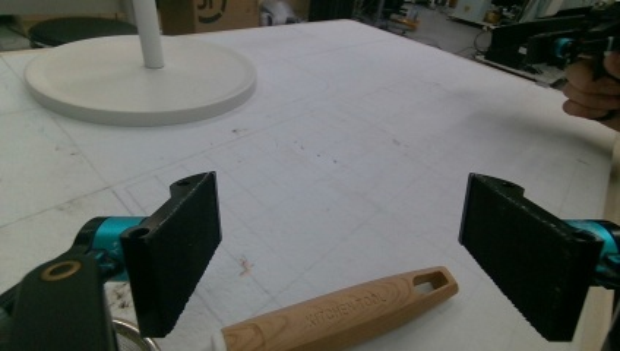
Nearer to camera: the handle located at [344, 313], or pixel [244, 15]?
the handle located at [344, 313]
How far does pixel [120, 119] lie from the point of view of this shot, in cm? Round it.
25 centimetres
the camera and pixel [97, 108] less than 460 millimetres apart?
yes
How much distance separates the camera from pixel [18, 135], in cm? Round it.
23 centimetres
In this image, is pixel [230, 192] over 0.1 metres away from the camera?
yes
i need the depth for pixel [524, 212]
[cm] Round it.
8 centimetres
